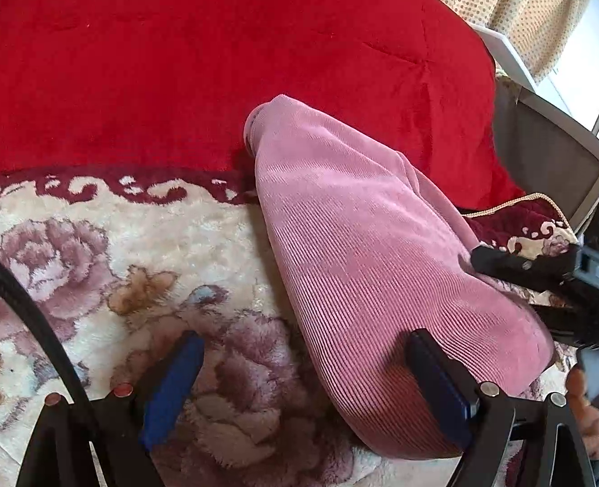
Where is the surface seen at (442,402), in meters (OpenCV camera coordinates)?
(0.048, 0.052, 0.072)

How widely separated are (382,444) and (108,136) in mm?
388

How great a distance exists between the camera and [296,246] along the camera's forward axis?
15.7 centimetres

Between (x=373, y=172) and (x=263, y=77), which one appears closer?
(x=373, y=172)

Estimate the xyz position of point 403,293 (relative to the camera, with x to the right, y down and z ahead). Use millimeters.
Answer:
(52, 24, 129)

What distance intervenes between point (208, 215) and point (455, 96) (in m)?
0.53

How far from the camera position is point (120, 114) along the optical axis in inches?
10.30

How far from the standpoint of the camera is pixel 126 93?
25.9 centimetres

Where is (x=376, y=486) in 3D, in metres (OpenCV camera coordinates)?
(0.042, 0.132, 0.102)

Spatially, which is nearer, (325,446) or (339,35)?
(325,446)

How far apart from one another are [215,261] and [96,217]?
0.13 m

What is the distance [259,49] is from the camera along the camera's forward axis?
1.015 feet

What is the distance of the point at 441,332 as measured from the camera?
11.2 centimetres

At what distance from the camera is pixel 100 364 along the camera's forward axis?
123mm

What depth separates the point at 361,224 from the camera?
0.16 meters

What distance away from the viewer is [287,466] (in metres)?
0.11

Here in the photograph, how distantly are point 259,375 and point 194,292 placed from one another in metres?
0.07

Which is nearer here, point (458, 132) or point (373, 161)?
point (373, 161)

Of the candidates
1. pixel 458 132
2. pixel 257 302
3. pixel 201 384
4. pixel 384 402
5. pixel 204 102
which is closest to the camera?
pixel 384 402

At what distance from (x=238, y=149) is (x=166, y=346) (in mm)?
253

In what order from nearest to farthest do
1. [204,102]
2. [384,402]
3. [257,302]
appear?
[384,402], [257,302], [204,102]

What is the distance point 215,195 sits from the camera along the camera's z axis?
0.26 m

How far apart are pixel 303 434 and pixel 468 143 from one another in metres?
0.59
